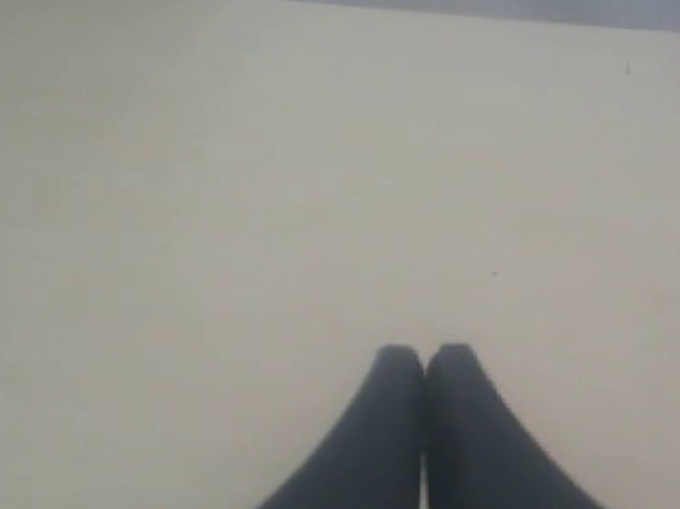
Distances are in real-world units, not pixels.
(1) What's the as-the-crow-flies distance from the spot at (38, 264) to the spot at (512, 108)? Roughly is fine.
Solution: 11 inches
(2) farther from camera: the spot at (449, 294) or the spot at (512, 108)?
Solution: the spot at (512, 108)
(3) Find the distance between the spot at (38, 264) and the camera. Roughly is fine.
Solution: 16 inches
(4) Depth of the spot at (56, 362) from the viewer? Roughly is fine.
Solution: 14 inches
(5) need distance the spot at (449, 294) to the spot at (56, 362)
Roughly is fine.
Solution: 6 inches
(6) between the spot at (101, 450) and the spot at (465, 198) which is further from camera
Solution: the spot at (465, 198)
